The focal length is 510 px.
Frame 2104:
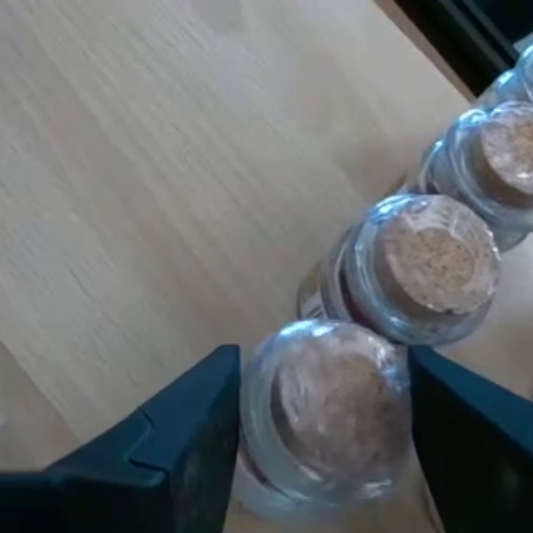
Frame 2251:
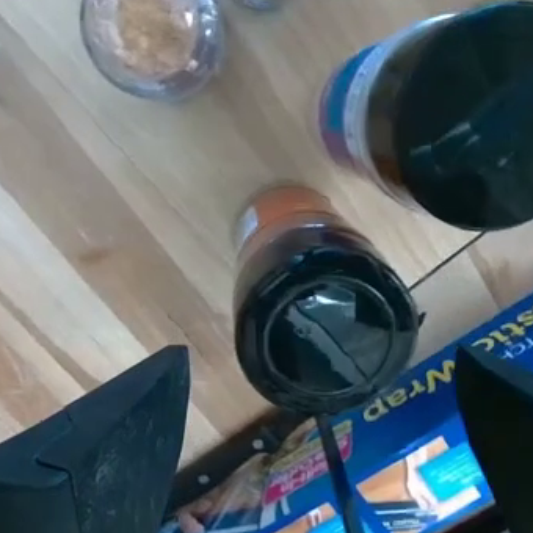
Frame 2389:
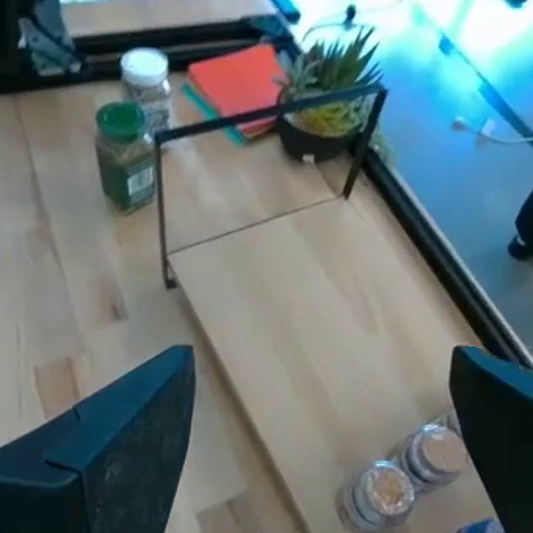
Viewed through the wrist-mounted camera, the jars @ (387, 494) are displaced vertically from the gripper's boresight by 18.2 cm down.
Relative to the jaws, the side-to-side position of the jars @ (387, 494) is 5.8 cm right.
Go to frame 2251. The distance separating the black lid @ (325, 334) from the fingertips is 1.2 cm.
